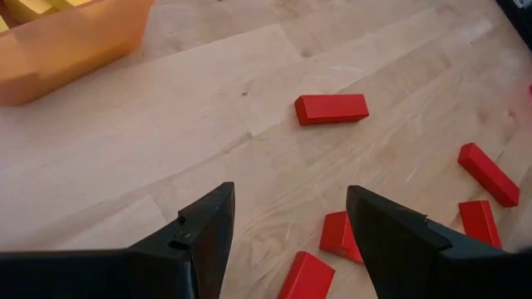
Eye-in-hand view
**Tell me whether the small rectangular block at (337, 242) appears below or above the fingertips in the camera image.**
below

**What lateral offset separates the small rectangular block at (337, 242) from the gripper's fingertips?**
4.4 cm right

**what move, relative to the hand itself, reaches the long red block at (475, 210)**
22.3 cm right, 10.9 cm down and 16.4 cm forward

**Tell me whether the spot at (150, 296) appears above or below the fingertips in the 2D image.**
below

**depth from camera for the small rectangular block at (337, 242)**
21.1 cm

